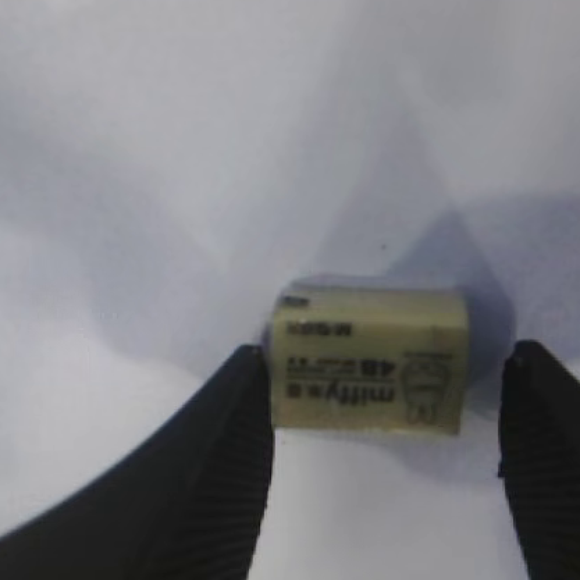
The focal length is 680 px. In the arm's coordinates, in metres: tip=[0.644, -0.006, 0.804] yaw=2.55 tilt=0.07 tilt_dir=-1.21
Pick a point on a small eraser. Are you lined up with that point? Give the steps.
Small eraser: at (369, 379)
Where the gripper would land: (381, 363)
Offset right in the picture ≈ -0.001 m
Offset up in the picture ≈ 0.003 m
Picture right, in the arm's axes = (cos(yaw), sin(yaw)) = (cos(2.55), sin(2.55)) = (-0.830, 0.558)
Picture up, in the arm's axes = (-sin(yaw), cos(yaw)) = (-0.558, -0.830)
Move = offset right × picture right + offset up × picture up = -0.001 × (-0.830, 0.558) + 0.003 × (-0.558, -0.830) = (-0.001, -0.003) m
Target = tip + move = (0.644, -0.006) + (-0.001, -0.003) = (0.643, -0.009) m
Length of the move = √((-0.001)² + (-0.003)²) = 0.003 m
Lined up (within 0.02 m)? 0.003 < 0.02, so yes
